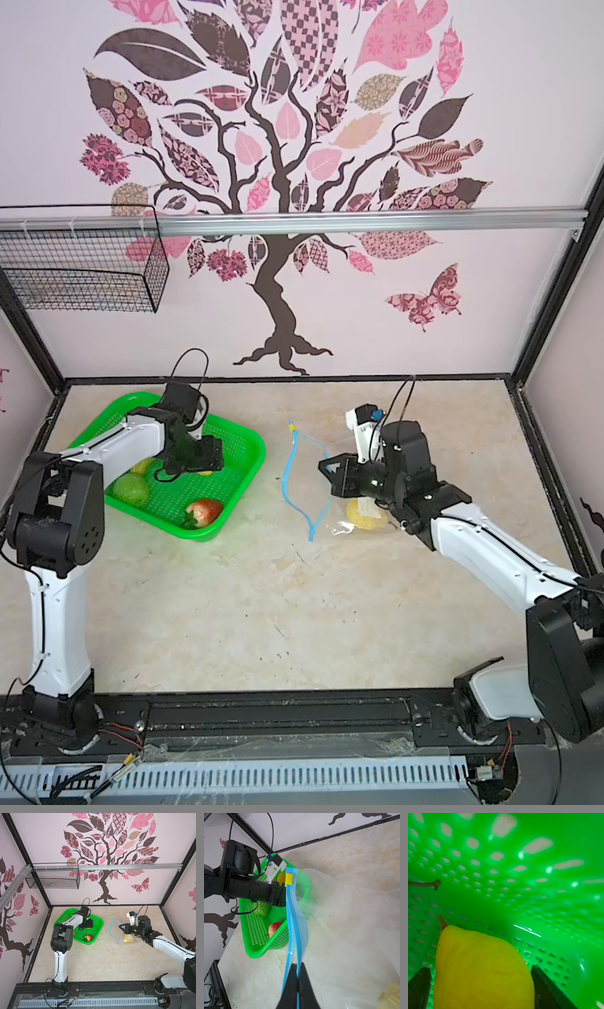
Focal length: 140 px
[request] So how far away from us is the yellow toy fruit at <482, 984> in this picture (centimetres)?
[reply] 7.2 cm
[request] So how far away from us is pixel <601, 1003> in this picture (centimetres)?
[reply] 14.0 cm
[request] So how far away from us is pixel <439, 915> in this picture (centimetres)?
[reply] 9.3 cm
